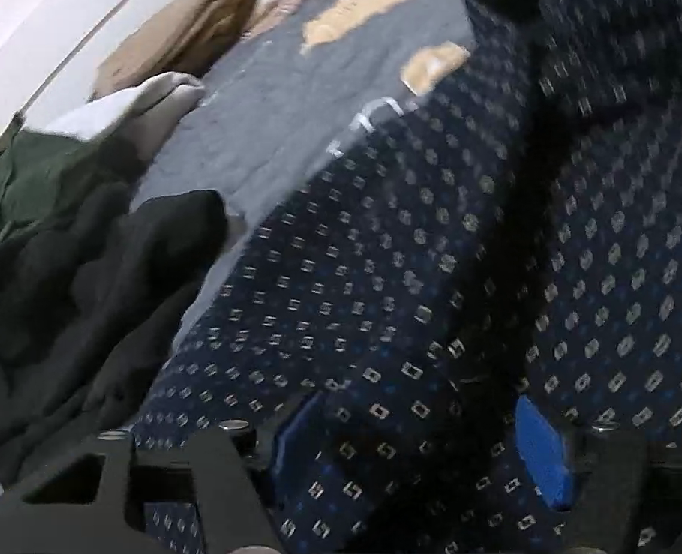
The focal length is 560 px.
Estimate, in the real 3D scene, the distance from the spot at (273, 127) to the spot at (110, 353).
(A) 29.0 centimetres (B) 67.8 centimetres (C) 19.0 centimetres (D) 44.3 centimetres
(A) 29.0 centimetres
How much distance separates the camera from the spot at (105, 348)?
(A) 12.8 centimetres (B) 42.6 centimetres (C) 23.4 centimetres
(B) 42.6 centimetres
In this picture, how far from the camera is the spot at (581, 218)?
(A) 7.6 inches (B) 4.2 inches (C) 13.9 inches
(A) 7.6 inches
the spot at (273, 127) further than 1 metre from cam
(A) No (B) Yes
(A) No
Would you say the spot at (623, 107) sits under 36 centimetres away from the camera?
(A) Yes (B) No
(A) Yes
